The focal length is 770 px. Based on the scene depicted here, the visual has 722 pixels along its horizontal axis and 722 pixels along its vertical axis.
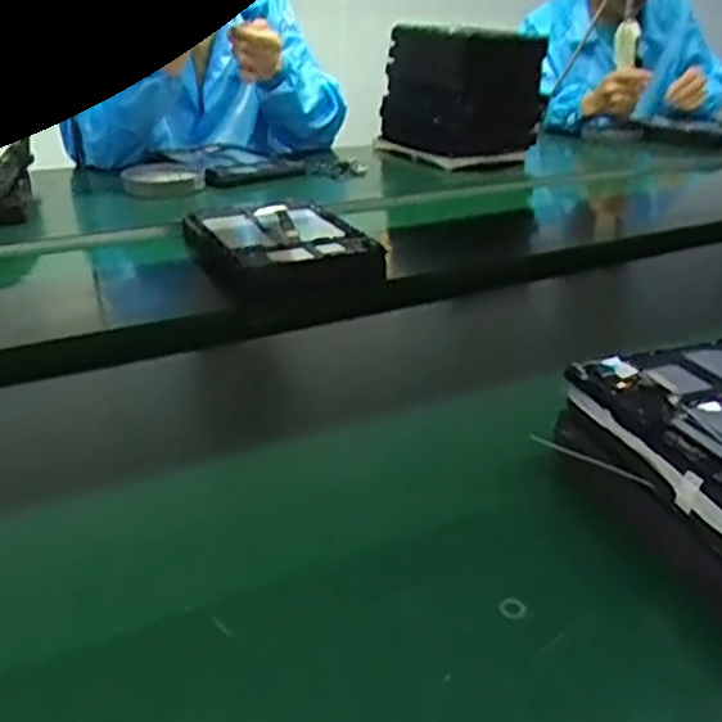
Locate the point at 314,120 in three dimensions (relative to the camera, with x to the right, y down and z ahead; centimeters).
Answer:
(-7.6, -39.2, 124.9)

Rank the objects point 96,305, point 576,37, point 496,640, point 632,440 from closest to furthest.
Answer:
point 496,640, point 632,440, point 96,305, point 576,37

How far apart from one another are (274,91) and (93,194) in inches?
12.69

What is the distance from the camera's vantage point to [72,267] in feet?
3.818

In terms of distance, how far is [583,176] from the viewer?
1396mm

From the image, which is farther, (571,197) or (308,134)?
(571,197)

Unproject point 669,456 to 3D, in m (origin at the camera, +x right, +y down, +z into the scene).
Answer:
(0.142, 0.044, 0.354)

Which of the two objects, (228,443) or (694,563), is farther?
(228,443)

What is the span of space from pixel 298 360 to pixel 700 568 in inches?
38.77

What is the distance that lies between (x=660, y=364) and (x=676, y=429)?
7.0cm

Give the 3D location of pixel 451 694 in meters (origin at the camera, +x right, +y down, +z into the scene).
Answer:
(0.035, 0.130, 0.299)

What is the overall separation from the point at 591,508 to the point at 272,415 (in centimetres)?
93.3

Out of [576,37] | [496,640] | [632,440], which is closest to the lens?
[496,640]

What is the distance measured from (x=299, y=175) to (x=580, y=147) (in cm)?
54.6

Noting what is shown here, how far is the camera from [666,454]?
35.6 cm

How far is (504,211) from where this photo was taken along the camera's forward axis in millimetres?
1163

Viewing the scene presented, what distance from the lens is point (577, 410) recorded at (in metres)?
0.427

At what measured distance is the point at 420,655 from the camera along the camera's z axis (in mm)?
316

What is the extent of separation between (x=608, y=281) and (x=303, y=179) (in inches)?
33.14

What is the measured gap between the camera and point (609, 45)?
4.373 feet

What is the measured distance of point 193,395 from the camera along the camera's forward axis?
1.253 meters

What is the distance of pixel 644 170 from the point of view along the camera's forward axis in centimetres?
142.8

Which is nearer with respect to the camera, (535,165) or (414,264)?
(414,264)
